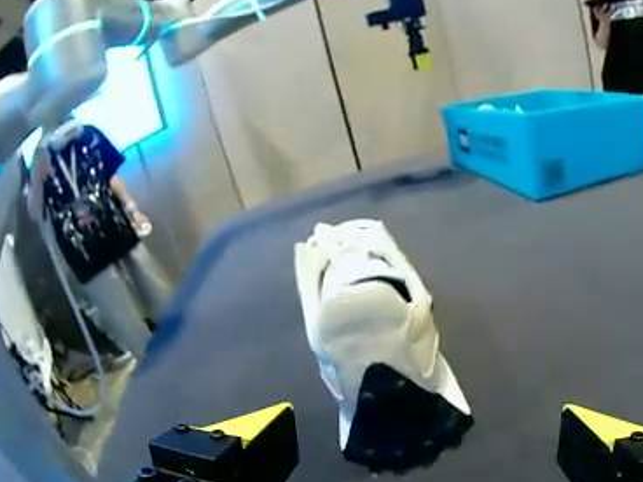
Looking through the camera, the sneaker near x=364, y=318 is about 19 centimetres away.
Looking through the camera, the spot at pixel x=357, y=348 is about 19 centimetres away.
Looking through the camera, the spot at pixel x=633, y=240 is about 32 centimetres away.
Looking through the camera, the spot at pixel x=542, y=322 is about 27 centimetres away.
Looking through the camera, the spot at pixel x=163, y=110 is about 188 centimetres away.
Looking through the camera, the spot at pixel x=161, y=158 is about 197 centimetres away.
